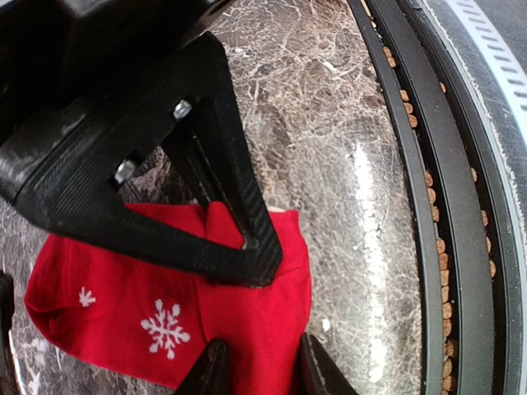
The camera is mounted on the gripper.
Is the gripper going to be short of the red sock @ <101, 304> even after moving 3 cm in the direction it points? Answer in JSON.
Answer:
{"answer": false}
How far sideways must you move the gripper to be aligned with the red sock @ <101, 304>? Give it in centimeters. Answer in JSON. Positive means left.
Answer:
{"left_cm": 7.2}
